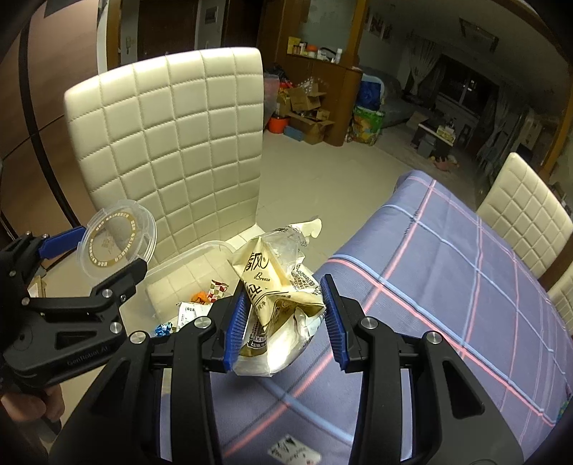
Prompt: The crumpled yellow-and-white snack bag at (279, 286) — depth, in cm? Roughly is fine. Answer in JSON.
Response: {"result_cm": 10}

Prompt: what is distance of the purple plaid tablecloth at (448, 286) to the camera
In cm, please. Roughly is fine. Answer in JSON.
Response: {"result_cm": 25}

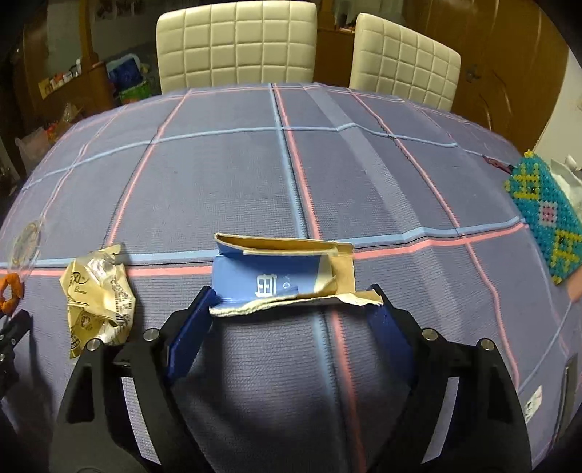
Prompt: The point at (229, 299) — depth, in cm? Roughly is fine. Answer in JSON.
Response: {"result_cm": 12}

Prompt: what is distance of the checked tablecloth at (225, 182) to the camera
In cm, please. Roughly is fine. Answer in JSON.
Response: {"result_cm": 18}

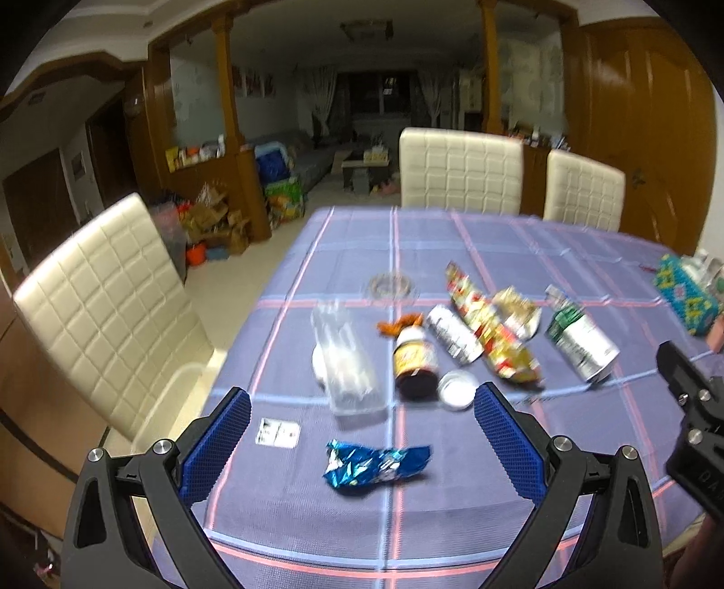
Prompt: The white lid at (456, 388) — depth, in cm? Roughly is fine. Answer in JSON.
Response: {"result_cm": 27}

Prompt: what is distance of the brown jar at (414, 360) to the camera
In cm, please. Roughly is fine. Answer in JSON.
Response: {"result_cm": 26}

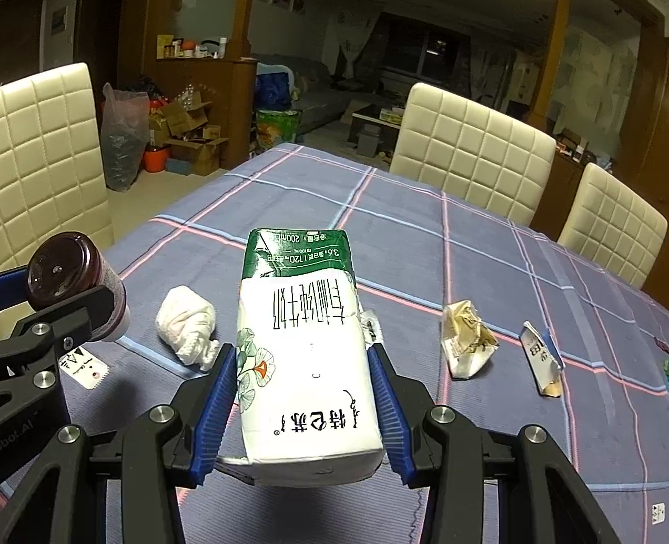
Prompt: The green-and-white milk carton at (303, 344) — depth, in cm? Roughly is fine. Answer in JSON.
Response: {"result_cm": 11}

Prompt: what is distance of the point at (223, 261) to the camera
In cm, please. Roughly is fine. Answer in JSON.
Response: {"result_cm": 32}

